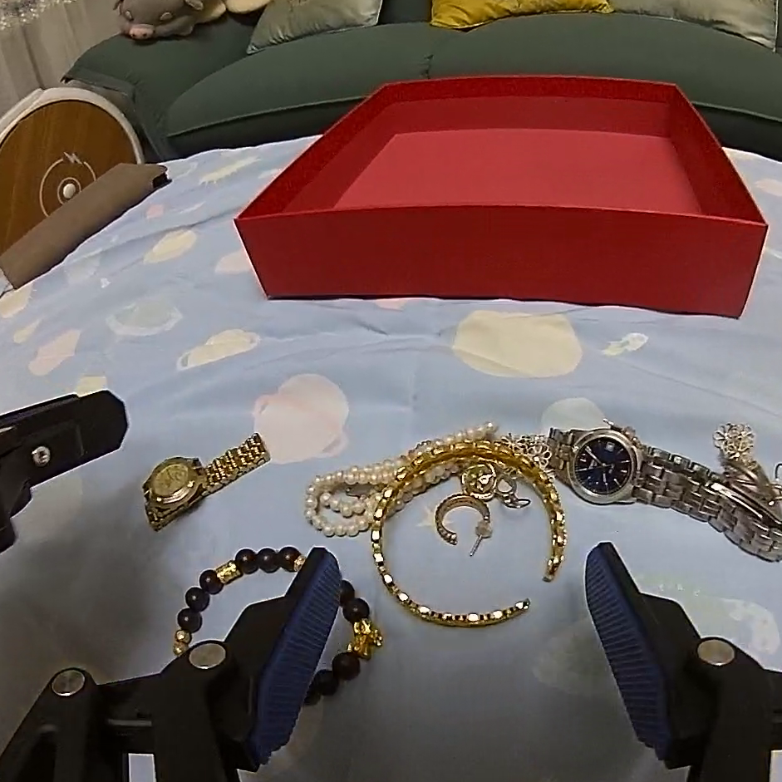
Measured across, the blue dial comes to 0.8 in.
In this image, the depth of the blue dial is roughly 6.2 in.
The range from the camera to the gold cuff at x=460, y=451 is 6.7 in.
